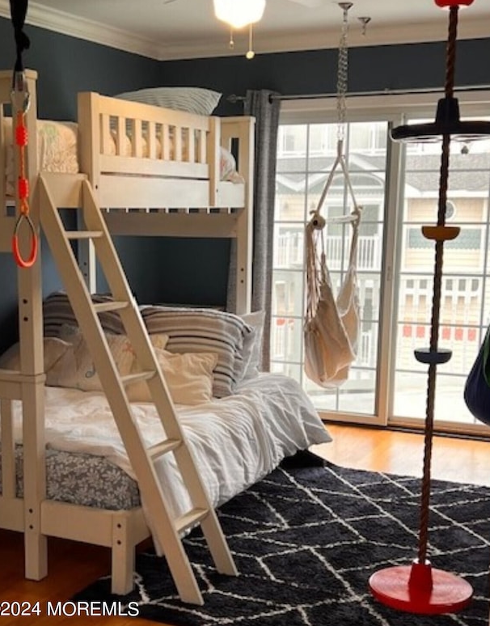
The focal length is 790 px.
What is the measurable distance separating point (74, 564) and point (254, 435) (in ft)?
3.16

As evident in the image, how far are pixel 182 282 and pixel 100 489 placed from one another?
2.75 m

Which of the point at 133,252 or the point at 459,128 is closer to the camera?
the point at 459,128

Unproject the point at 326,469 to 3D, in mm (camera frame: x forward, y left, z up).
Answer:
(4065, -419, -806)

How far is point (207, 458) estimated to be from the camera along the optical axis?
3089 mm

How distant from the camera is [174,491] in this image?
2.82 meters

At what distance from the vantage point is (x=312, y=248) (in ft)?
13.1

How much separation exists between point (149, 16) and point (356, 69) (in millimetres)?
1283

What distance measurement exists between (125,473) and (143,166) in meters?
1.33

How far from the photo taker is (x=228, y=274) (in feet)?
16.9

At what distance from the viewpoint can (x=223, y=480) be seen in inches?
124

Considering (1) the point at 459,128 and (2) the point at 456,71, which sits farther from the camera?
(2) the point at 456,71

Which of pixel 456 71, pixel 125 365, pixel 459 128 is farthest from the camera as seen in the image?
pixel 456 71

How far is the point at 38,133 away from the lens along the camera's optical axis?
283 cm

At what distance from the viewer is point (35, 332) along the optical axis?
273 centimetres

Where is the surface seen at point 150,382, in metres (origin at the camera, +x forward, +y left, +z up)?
(2.92, 0.35, -0.26)

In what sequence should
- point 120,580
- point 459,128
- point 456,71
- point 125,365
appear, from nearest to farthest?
point 459,128, point 120,580, point 125,365, point 456,71

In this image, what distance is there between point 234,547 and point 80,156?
164 centimetres

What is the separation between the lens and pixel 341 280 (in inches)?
195

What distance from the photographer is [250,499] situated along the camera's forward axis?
3627 mm

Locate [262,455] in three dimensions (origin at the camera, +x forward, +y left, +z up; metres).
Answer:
(3.53, -0.08, -0.64)

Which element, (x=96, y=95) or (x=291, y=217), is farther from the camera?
(x=291, y=217)

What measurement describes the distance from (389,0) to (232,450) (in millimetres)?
2308
